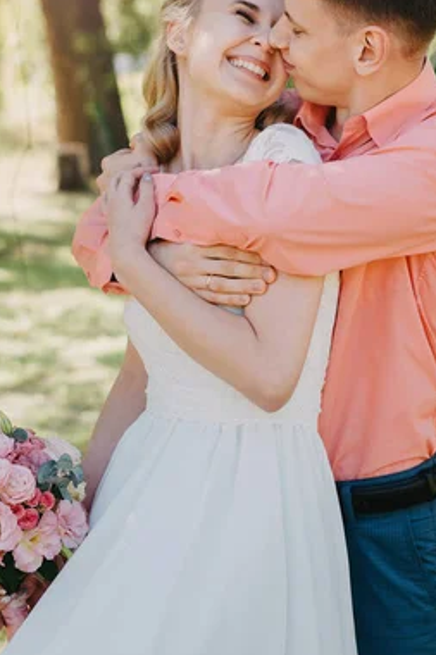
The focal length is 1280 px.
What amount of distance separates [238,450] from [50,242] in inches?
365

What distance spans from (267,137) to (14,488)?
2.23 ft

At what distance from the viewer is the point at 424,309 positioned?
201 centimetres

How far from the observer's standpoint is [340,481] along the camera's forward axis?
2.06 meters

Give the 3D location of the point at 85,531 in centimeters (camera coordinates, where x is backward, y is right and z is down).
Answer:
(-207, -21, 33)

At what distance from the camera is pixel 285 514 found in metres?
1.97

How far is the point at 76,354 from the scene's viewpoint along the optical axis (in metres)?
7.78

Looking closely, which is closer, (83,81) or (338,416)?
(338,416)

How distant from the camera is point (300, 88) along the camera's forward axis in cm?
207

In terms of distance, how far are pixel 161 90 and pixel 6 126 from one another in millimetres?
15722

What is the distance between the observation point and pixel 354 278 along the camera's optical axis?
2.00 m

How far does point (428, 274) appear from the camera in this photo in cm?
200

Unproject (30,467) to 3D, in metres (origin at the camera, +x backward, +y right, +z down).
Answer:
(-2.08, -0.30, 0.23)

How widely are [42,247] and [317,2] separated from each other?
9027 mm

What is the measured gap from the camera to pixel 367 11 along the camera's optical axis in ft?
6.35

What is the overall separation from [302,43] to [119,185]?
39 cm

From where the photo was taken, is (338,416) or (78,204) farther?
(78,204)

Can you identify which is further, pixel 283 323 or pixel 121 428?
pixel 121 428

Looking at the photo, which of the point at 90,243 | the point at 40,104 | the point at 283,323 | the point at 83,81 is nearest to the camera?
the point at 283,323

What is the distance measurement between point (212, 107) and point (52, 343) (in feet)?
19.3

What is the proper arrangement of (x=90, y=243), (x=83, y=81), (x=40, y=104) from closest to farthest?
(x=90, y=243) < (x=83, y=81) < (x=40, y=104)

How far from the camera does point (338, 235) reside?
73.3 inches

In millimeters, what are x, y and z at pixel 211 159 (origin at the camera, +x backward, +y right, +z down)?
(-2251, -12, -297)
